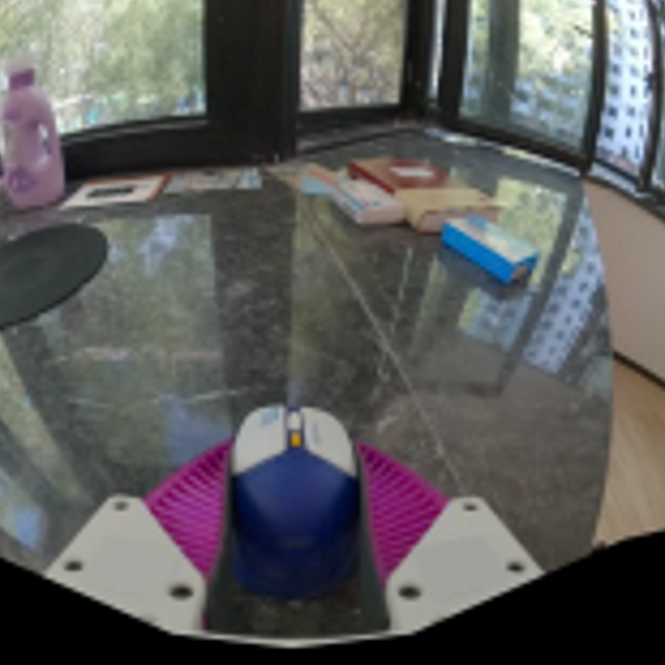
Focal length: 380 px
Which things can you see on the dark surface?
I can see a computer mouse, some books, a blue box, a purple bottle, a dark oval mat and some flat papers or cards.
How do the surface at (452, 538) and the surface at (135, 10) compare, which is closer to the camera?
The surface at (452, 538)
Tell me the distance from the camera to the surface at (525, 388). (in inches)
10.3in
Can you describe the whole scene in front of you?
A dark, glossy stone surface stands beside large windows with trees and a tall building outside. A blue and white computer mouse is near the gripper, while books, a bright blue box, some flat papers or cards, a purple bottle and a dark oval mat lie farther away. The surface reflects the view from the windows.
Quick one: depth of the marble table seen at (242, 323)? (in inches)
11.3in
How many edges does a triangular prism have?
A triangular prism has nine edges.
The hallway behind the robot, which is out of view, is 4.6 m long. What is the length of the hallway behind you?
The hallway is 4.6 m long.
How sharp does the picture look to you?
Slightly blurry and low resolution
